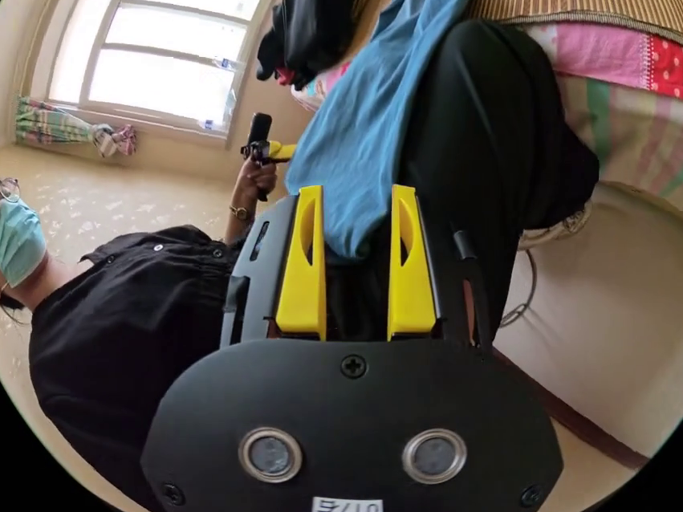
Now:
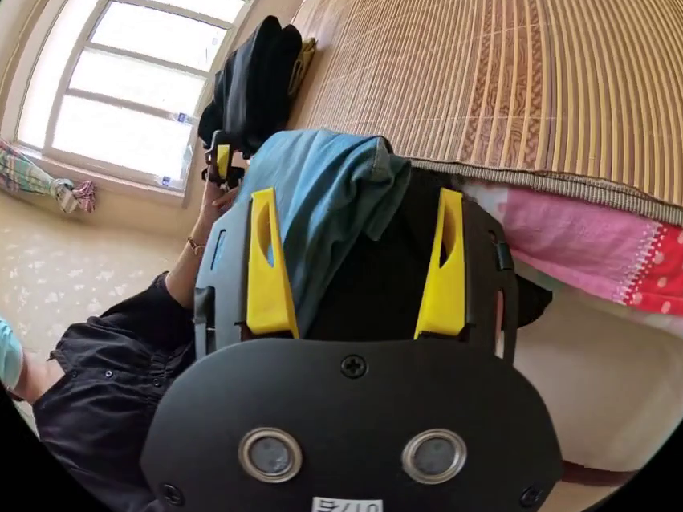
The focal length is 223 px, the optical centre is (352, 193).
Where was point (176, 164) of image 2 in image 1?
[218, 110]
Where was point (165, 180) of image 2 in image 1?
[208, 124]
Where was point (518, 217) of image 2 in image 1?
[564, 40]
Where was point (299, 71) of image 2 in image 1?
out of view
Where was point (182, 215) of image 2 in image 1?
[225, 156]
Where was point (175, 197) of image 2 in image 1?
[218, 139]
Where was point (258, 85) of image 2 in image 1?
[327, 5]
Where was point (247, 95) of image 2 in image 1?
[317, 13]
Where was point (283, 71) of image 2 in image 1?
out of view
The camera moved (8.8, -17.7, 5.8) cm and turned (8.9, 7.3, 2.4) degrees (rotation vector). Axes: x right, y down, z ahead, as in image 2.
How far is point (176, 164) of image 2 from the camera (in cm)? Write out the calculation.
Match in image 1: (218, 110)
Lens distortion: too large to triangulate
Estimated depth ≈ 145.0 cm
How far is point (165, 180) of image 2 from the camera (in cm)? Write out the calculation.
Match in image 1: (208, 124)
Lens distortion: too large to triangulate
Estimated depth ≈ 138.8 cm
